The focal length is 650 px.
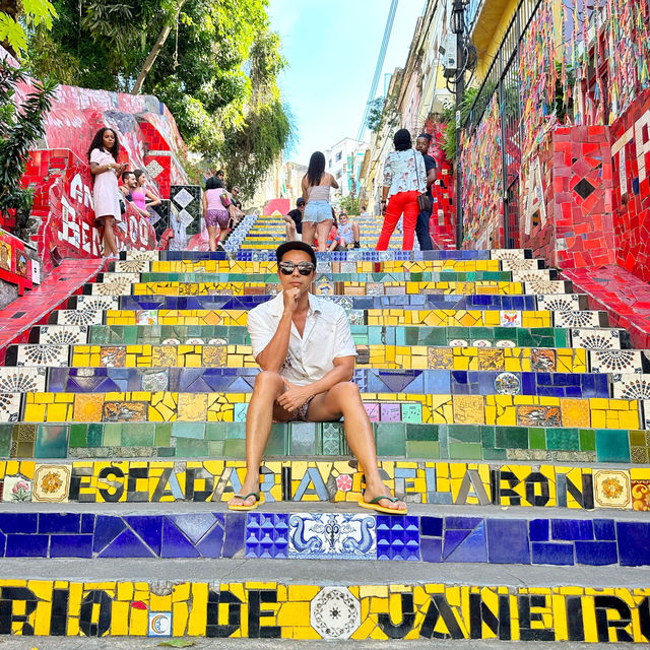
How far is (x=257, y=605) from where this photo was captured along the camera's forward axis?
6.83ft

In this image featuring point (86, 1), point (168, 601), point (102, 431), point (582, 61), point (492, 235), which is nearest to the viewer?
point (168, 601)

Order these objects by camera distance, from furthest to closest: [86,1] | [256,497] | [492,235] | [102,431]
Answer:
[86,1], [492,235], [102,431], [256,497]

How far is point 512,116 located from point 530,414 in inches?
218

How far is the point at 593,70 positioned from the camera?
602 centimetres

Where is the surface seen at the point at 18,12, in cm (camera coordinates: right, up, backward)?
(-351, 358, -745)

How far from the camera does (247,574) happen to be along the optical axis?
2199mm

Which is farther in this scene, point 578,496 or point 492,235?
point 492,235

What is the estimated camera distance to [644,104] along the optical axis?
477 centimetres

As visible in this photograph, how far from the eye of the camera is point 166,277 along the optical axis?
5.75 metres

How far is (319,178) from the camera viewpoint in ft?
24.8

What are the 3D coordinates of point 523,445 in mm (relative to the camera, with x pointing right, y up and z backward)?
(984, -596, -3221)

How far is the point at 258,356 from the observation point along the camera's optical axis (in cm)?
326

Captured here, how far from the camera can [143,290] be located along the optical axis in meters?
5.45

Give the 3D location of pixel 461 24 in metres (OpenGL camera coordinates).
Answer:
(2.73, 6.00, -13.00)

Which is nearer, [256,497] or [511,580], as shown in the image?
[511,580]

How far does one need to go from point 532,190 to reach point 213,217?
4.68 m

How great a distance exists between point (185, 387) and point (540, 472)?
2.12m

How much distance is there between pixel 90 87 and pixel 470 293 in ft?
38.2

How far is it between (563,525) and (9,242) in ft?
14.0

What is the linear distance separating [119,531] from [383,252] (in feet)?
17.4

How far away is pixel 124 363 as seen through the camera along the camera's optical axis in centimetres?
424

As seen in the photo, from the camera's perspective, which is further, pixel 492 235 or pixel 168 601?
pixel 492 235
